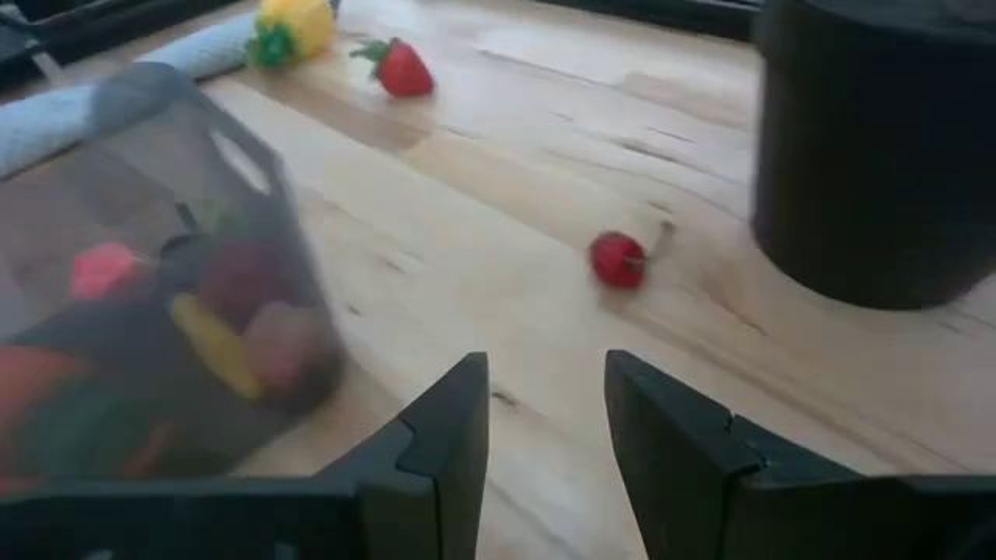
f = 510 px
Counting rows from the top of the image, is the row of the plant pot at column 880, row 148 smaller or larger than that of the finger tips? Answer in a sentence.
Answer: The row number is smaller for the plant pot at column 880, row 148.
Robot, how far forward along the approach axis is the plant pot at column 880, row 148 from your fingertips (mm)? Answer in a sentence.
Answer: The gripper's remaining advance to be level with the plant pot at column 880, row 148 is 47 millimeters.
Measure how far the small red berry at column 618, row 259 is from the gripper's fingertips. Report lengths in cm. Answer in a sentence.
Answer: The distance separating the small red berry at column 618, row 259 from the fingertips is 9.5 centimeters.
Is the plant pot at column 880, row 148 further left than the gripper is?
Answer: No
